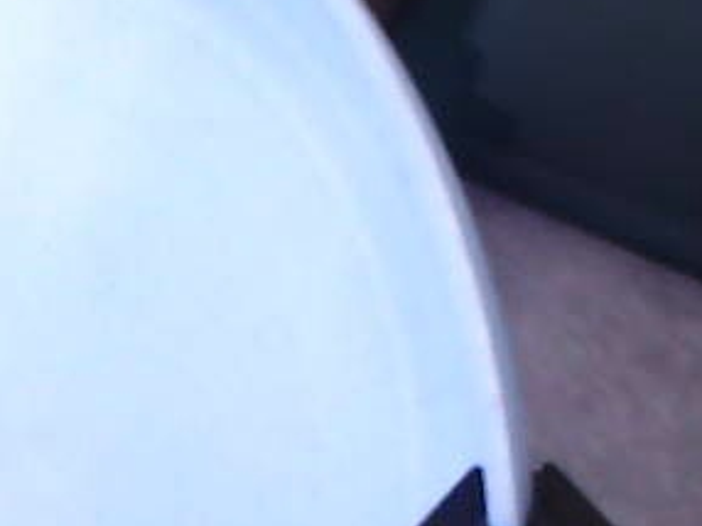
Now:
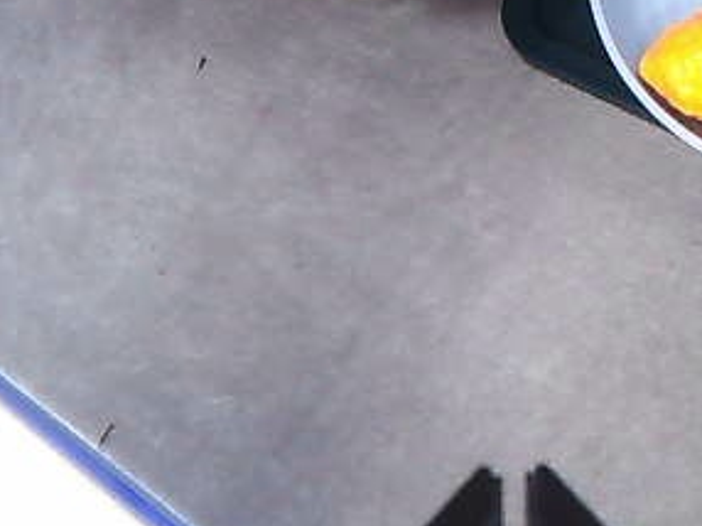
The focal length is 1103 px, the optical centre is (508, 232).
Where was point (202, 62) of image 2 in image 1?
hidden
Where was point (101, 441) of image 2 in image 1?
out of view
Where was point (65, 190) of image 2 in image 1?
out of view
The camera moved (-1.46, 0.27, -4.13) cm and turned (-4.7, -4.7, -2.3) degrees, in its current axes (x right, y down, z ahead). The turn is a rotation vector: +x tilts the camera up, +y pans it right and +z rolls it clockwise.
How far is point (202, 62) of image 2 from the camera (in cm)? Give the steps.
Match in image 1: hidden, so can't triangulate
Depth ≈ 47.3 cm
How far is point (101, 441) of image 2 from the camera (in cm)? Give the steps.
Match in image 1: out of view, so can't triangulate
Depth ≈ 42.6 cm
